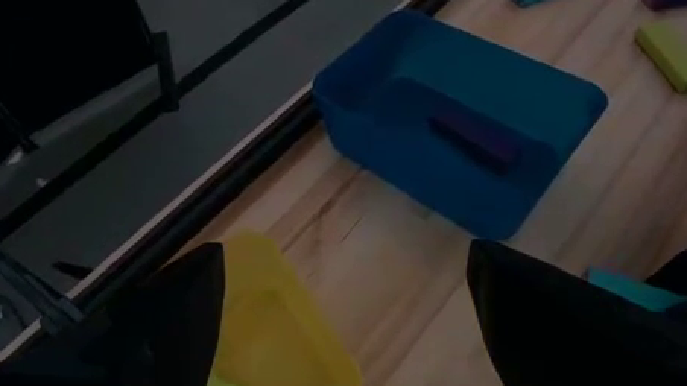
<question>Straight-line distance, point (260, 243) to point (306, 227)?
Options: 136mm | 42mm | 23mm | 75mm</question>
<answer>75mm</answer>
<question>I'd like to know the distance between point (236, 338) and point (525, 34).
Options: 390mm | 816mm | 3560mm | 1704mm</question>
<answer>390mm</answer>
<question>Next: point (306, 227) or point (105, 155), which is closer to the camera?
Options: point (306, 227) | point (105, 155)</question>
<answer>point (306, 227)</answer>
<question>Point (160, 193): more than 2600mm from the lens or not?
Options: No | Yes</question>
<answer>No</answer>
